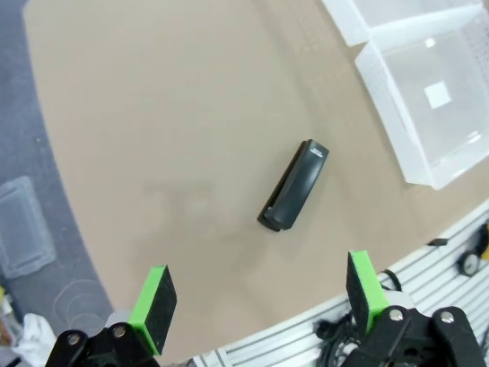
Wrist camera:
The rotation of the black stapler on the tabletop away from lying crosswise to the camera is 59 degrees.
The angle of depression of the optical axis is 83 degrees.
